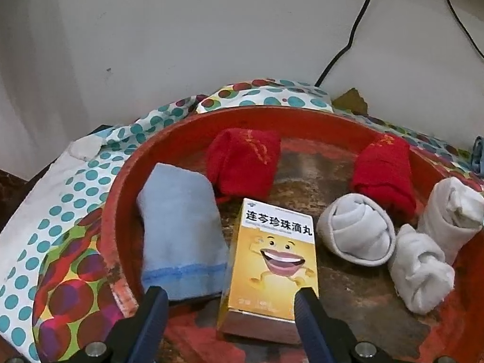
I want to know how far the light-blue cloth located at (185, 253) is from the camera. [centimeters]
around 17.0cm
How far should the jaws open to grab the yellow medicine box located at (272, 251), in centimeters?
around 5.2cm
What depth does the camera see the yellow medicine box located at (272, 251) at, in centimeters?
around 17.0cm
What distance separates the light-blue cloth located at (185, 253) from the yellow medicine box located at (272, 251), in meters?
around 0.051m
